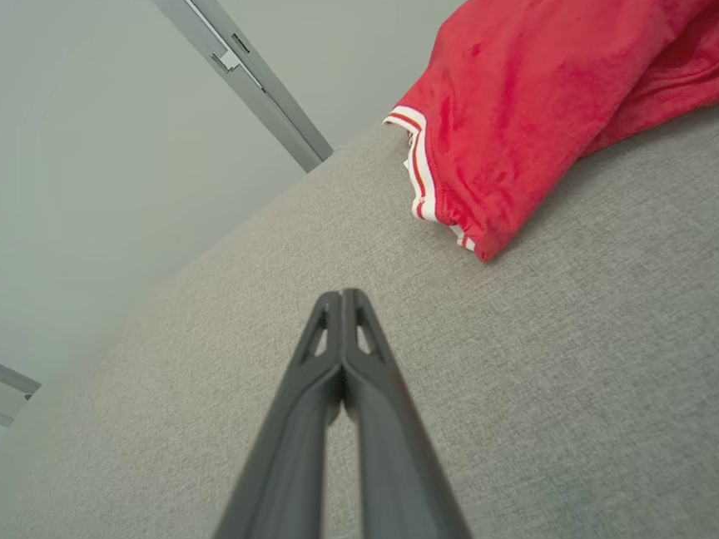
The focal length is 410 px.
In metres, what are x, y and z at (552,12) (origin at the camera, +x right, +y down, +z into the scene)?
(0.105, -0.140, 0.225)

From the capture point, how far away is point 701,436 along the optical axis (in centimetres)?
14.2

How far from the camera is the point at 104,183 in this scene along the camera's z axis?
726 mm

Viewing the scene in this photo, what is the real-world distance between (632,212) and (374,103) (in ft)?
2.007

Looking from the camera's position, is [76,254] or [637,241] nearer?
[637,241]

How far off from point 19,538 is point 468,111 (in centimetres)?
51.7

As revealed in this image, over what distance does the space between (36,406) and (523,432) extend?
643 mm

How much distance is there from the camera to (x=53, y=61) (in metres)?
0.596

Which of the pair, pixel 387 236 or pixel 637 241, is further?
pixel 387 236

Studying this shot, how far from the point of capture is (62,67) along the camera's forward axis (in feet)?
1.987

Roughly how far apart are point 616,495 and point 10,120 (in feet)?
2.953

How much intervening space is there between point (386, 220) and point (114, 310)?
2.810ft

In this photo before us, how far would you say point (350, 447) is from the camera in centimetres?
20.4

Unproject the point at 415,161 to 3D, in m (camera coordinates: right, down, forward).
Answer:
(0.035, -0.067, 0.257)

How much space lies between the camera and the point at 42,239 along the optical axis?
2.529 feet

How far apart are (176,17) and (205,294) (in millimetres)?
478

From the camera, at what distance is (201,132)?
70.6cm

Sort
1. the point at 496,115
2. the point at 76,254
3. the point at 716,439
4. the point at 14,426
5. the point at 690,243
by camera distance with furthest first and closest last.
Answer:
1. the point at 76,254
2. the point at 14,426
3. the point at 496,115
4. the point at 690,243
5. the point at 716,439

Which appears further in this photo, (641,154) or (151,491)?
(151,491)

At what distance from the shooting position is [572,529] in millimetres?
148

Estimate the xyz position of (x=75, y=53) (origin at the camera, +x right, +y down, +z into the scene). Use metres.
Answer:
(-0.447, -0.342, 0.597)

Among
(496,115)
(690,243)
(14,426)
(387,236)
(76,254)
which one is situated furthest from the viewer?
(76,254)

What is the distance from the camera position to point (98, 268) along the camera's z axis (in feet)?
2.737
